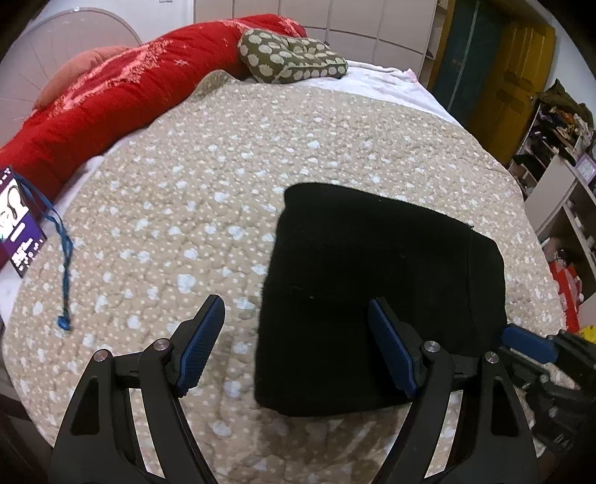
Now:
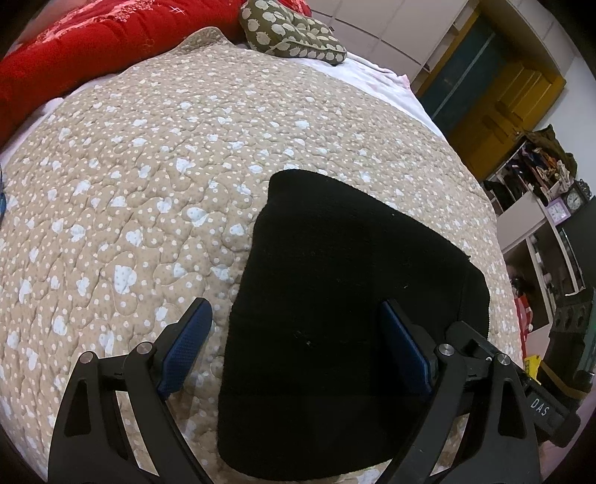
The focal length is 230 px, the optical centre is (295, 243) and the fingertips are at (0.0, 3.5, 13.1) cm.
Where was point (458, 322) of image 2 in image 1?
[468, 296]
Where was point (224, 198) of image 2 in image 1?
[255, 216]
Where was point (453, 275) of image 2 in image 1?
[453, 247]
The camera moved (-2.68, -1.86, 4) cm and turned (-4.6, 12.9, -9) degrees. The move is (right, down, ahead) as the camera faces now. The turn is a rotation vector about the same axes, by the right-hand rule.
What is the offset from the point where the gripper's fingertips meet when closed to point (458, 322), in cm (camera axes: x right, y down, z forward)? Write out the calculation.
Match in image 1: (468, 296)
Lens distortion: too large to triangulate
Depth by eye ≈ 12.0 cm
Right of the camera ≈ 11.1 cm
Down from the camera ≈ 5.3 cm
From the fingertips = (right, down, depth) - fingertips = (11.1, 5.3, 12.0) - (0.0, 3.5, 13.1) = (11.1, 1.8, -1.1) cm
Between the fingers? no
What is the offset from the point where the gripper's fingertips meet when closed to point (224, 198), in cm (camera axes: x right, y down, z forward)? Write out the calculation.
Match in image 1: (255, 216)
Lens distortion: too large to triangulate
Depth by eye ≈ 15.8 cm
Right of the camera ≈ -5.1 cm
Down from the camera ≈ -3.2 cm
From the fingertips = (right, down, depth) - fingertips = (-5.1, -3.2, 15.8) - (0.0, 3.5, 13.1) = (-5.1, -6.7, 2.7) cm
Between the fingers? no
